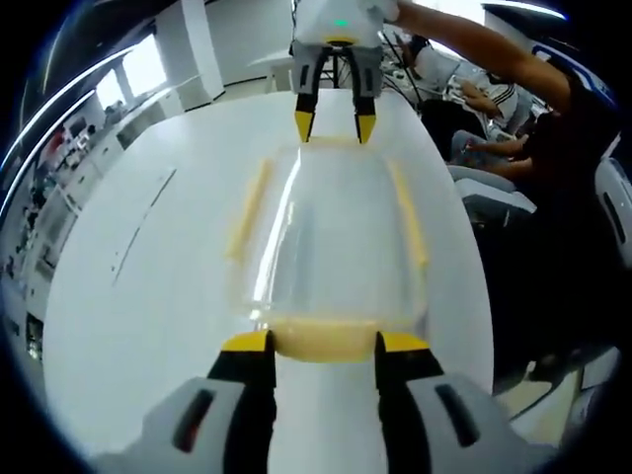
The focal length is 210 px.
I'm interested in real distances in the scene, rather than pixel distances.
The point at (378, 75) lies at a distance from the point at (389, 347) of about 23.6 cm.
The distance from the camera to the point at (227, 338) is 18.4 cm.
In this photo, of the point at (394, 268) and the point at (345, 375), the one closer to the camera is the point at (345, 375).
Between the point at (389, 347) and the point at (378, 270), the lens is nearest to the point at (389, 347).
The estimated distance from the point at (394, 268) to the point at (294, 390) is 15.6 cm.
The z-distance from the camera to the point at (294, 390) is 15.4 cm.
